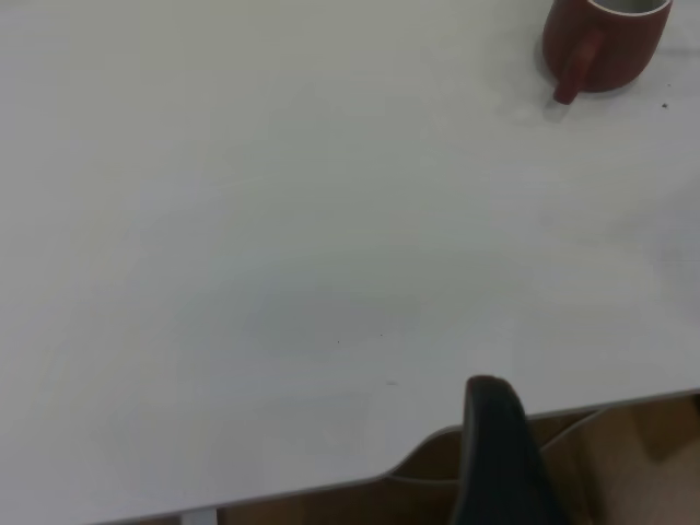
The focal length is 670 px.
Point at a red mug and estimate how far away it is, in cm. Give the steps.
Pixel: (598, 44)
Endpoints: (544, 52), (653, 52)
Apparent size = 653 − 544 = 109 px
Real size ≈ 8.4 cm
Depth = focal length × real size ÷ apparent size = 670 × 8.4 ÷ 109 = 51.6 cm
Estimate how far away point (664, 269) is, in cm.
50.2
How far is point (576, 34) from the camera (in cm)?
52.1
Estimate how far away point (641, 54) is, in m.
0.526
